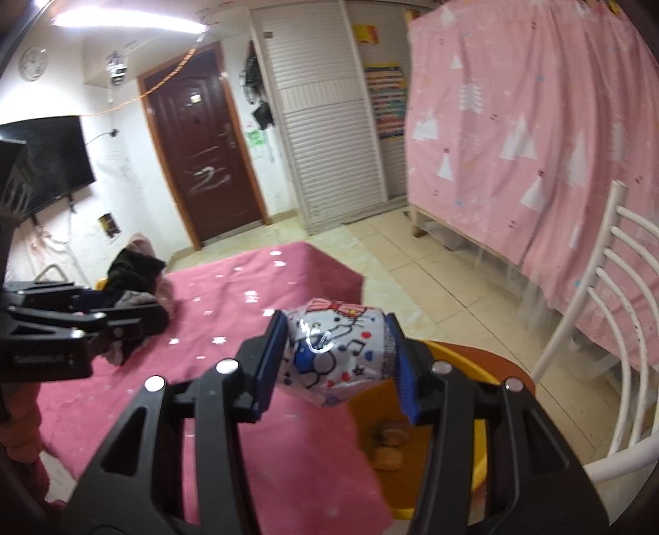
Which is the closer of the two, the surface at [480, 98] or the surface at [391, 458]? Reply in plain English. When the surface at [480, 98] and the surface at [391, 458] are compared by distance to the camera, the closer is the surface at [391, 458].
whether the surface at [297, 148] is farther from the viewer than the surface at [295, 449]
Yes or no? yes
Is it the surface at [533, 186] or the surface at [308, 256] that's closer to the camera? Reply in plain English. The nearer to the camera, of the surface at [533, 186] and the surface at [308, 256], is the surface at [308, 256].
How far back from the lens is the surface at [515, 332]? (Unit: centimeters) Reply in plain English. The distance from the camera to the surface at [515, 332] is 91.3 cm.
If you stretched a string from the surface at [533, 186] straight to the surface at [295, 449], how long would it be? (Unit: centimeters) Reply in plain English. The straight-line distance between the surface at [533, 186] and the surface at [295, 449] is 111.7 cm.
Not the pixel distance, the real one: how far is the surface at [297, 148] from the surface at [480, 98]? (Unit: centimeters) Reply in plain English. The surface at [480, 98] lies at a distance from the surface at [297, 148] of about 133.3 cm.
